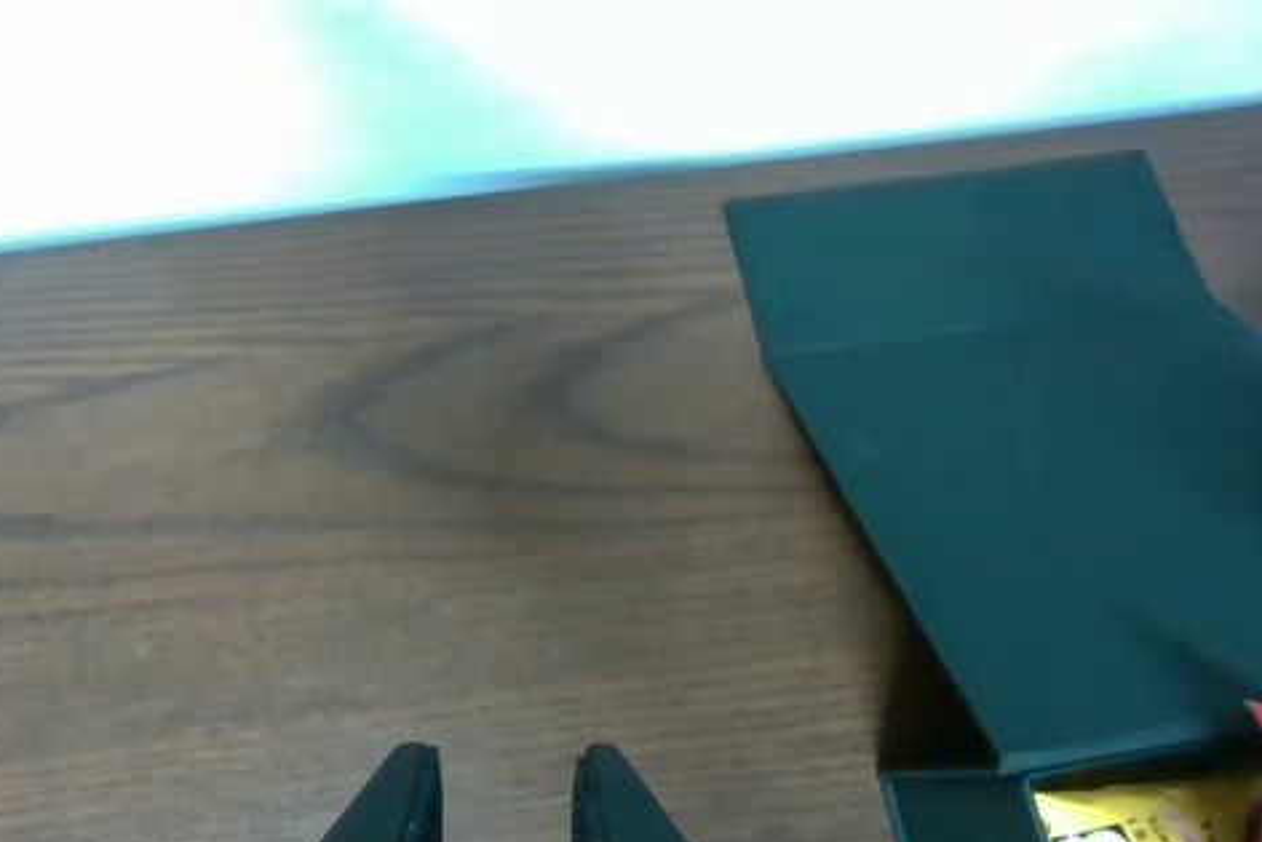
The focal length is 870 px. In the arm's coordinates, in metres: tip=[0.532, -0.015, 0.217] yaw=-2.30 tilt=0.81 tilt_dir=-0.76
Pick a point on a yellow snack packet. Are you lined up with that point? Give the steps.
Yellow snack packet: pixel (1145, 840)
Going straight down, the gripper lands at: (477, 795)
Error right in the image: about 0.190 m
Error up in the image: about -0.011 m
Image right, in the arm's axes = (cos(yaw), sin(yaw)) = (cos(-2.30), sin(-2.30)) = (-0.666, -0.746)
Image up, in the arm's axes = (-sin(yaw), cos(yaw)) = (0.746, -0.666)
Move = error right * image right + error up * image up = 0.190 * (-0.666, -0.746) + (-0.011) * (0.746, -0.666) = (-0.135, -0.134) m
Goal = tip + move = (0.532, -0.015) + (-0.135, -0.134) = (0.397, -0.149) m
Distance to move = sqrt((-0.135)^2 + (-0.134)^2) = 0.190 m
Lined up (within 0.02 m)? 0.190 >= 0.02, so no
